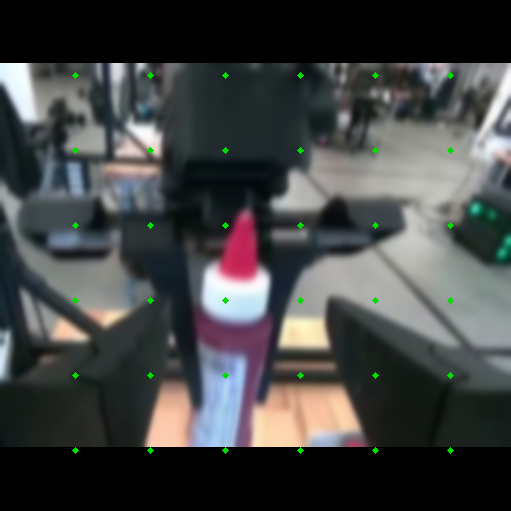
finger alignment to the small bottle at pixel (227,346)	left by 0.3 inches, down by 1.1 inches
